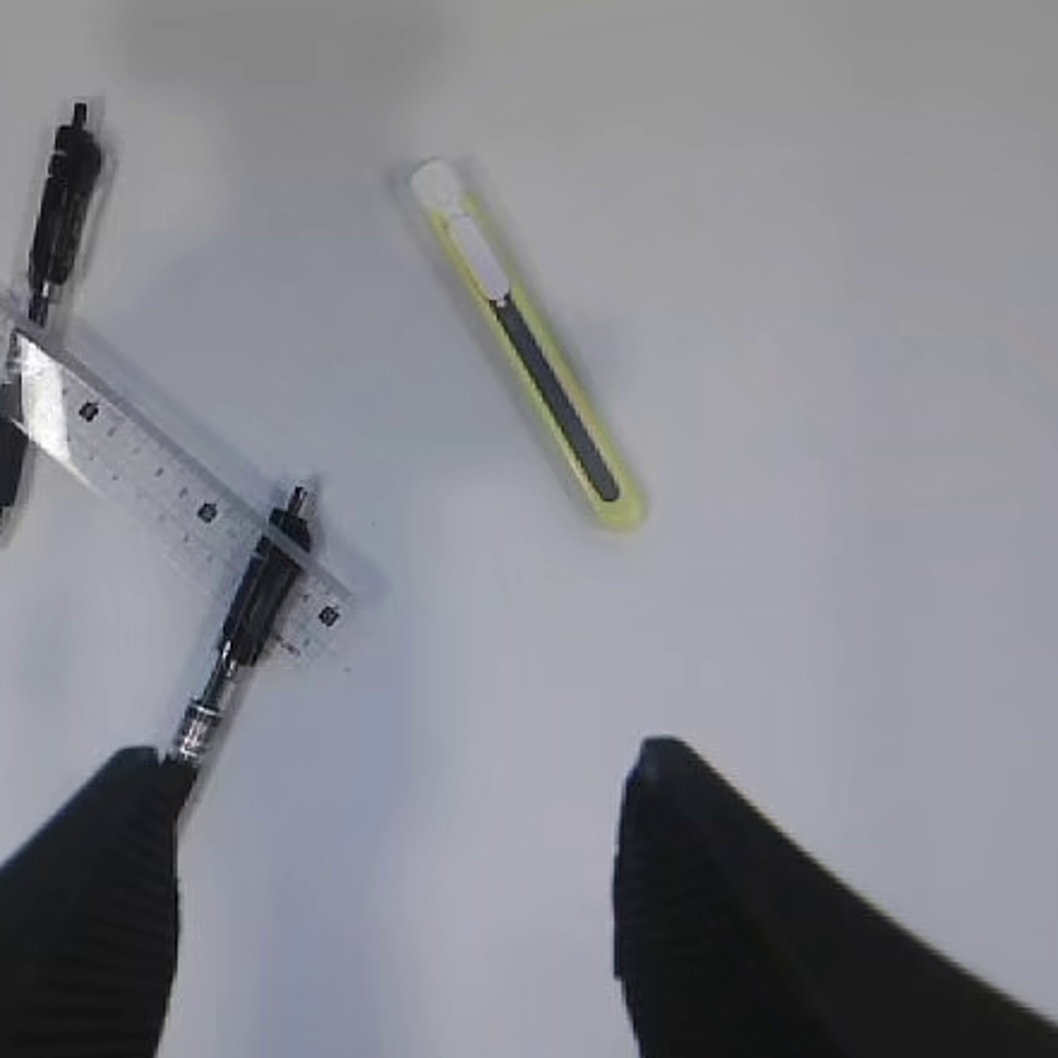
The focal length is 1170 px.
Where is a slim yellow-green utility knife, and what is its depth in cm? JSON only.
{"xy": [562, 406], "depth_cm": 35.9}
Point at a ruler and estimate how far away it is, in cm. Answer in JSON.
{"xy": [75, 418], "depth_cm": 37.0}
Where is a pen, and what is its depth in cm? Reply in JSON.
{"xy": [75, 154], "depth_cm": 37.5}
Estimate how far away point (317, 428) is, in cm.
37.4
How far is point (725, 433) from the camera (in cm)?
36.1
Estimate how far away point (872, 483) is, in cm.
35.6
